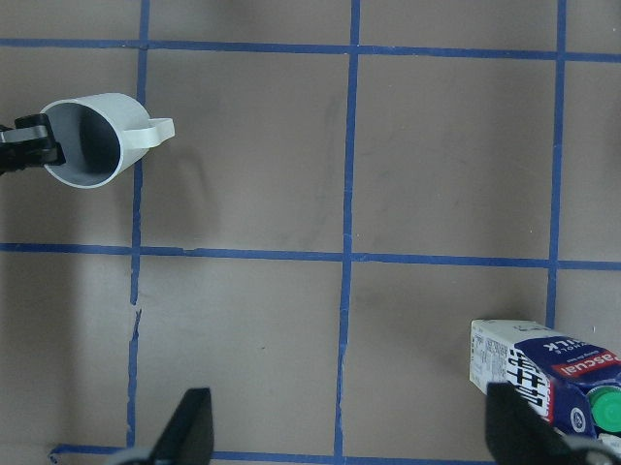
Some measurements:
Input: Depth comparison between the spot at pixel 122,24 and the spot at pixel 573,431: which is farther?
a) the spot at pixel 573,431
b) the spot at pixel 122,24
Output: b
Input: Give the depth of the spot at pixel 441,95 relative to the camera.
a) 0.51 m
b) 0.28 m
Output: a
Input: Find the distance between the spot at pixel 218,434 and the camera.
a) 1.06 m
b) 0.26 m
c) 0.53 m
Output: c
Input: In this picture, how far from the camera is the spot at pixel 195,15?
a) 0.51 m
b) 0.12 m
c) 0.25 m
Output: a
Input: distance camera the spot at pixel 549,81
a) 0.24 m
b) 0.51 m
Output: b
